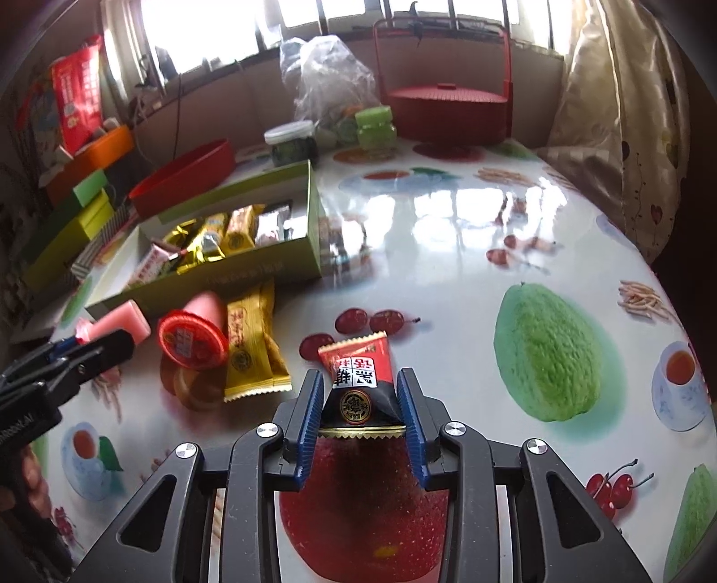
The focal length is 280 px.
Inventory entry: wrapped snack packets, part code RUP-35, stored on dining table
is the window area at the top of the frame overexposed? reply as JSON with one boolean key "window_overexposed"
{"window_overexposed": true}
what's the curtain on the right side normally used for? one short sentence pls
It is normally used to cover a window and block light.
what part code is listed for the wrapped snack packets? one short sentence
The listed part code is RUP-35.
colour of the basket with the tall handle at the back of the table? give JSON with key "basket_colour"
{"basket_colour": "red"}
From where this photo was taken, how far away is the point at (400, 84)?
44.3 cm.
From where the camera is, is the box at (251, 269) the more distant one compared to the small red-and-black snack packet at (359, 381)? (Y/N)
Y.
